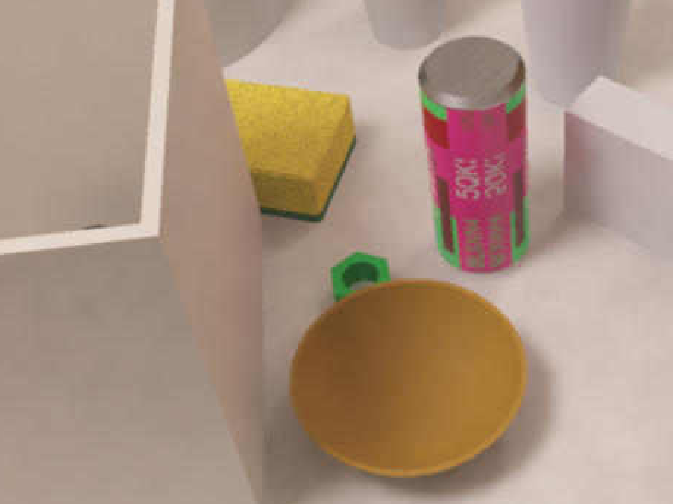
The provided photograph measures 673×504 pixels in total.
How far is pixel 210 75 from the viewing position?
631mm

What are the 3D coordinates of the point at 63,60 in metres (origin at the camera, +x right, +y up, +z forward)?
(-0.139, 0.097, 0.654)

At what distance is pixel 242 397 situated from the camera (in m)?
0.614

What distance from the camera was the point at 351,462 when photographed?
2.011ft

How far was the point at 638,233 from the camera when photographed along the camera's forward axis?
0.709m

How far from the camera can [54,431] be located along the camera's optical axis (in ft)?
1.850

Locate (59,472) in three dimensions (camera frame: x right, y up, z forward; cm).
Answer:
(-12.8, -10.2, 59.0)

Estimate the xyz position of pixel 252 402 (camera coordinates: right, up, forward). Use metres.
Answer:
(-0.042, -0.076, 0.644)

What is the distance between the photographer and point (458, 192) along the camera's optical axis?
0.666m

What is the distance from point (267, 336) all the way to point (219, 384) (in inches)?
6.09

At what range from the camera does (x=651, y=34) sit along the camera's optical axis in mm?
826

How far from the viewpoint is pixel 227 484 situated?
604 mm

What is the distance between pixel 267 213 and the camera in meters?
0.766
